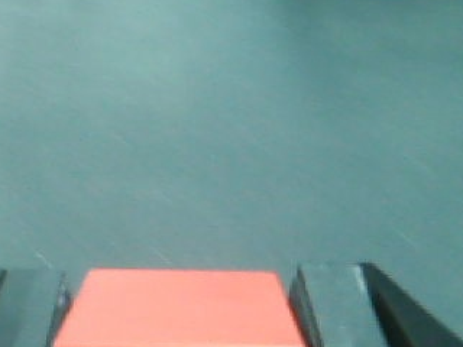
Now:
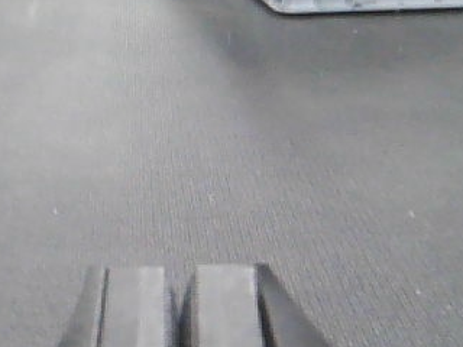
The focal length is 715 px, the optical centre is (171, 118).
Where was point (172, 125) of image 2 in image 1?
[226, 52]
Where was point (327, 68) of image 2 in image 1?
out of view
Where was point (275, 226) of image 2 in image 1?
[305, 165]
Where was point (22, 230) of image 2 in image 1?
[97, 157]
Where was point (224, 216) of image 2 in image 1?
[264, 153]
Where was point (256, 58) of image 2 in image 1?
out of view
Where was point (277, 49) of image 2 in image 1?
out of view
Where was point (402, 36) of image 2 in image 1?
out of view
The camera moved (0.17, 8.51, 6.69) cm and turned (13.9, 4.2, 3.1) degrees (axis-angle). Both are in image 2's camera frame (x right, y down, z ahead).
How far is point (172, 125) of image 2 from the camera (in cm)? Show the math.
Same point in image 1: (226, 52)
Lens distortion: small
With the camera's turn undone = (226, 52) rotated by (-13.9, -4.2, -3.1) degrees = (175, 225)
Parallax in y = 225 - 125 = 100 px
Pixels from centre = 225 - 118 = 107 px
Depth = (focal length * move down - pixels from centre * move ahead) / parallax = (715 * 8.51 - 107 * 6.69) / 100 = (6084.65 - 715.83) / 100 = 5368.82 / 100 = 53.7 cm
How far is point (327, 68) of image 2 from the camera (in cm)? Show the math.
Same point in image 1: out of view, so can't triangulate
Depth ~ 64.7 cm
